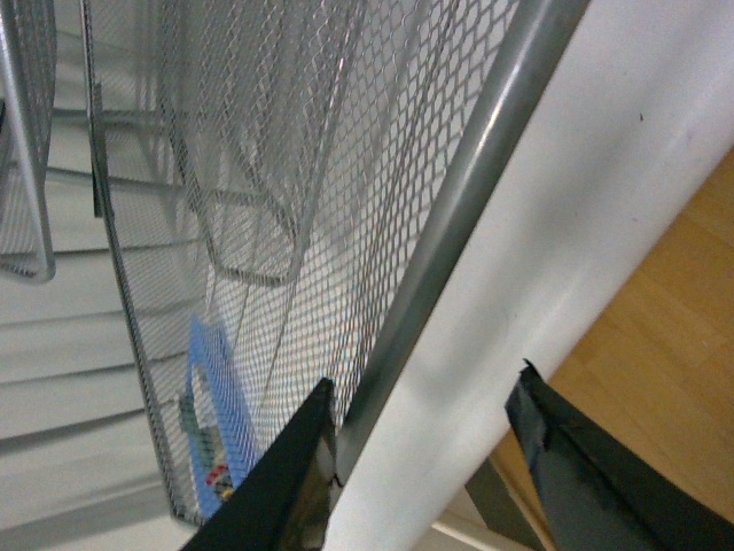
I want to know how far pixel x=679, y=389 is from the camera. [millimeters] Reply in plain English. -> The z-distance from the camera to pixel x=679, y=389 is 783 millimeters.
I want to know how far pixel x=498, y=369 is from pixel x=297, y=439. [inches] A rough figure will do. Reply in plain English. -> In the real scene, pixel x=498, y=369 and pixel x=297, y=439 are separated by 5 inches, point to point.
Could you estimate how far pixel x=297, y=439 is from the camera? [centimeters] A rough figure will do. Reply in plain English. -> Pixel x=297, y=439 sits 8 centimeters from the camera.
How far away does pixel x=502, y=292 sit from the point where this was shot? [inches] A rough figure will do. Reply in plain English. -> The depth of pixel x=502, y=292 is 7 inches.
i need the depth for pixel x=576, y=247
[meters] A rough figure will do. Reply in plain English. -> Pixel x=576, y=247 has a depth from the camera of 0.15 meters.
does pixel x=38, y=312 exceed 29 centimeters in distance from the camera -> Yes
